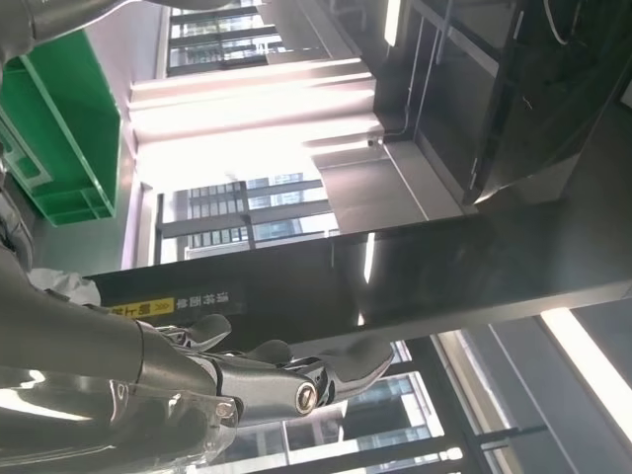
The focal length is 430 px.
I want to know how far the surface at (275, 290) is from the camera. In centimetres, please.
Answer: Looks like 50.8 cm.
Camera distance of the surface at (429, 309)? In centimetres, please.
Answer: That's 49.6 cm.
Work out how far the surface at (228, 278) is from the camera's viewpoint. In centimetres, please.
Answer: Somewhere near 51.9 cm.
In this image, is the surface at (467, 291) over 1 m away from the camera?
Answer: no
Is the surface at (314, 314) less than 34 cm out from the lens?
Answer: no
